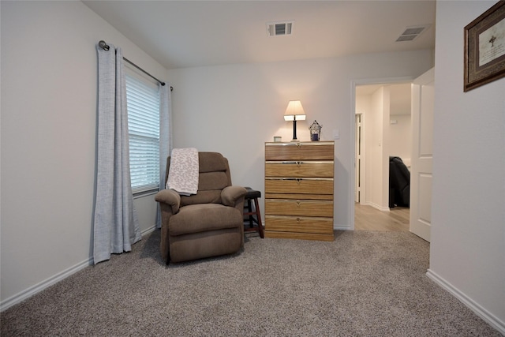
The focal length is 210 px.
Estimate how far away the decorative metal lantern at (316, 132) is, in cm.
273.2
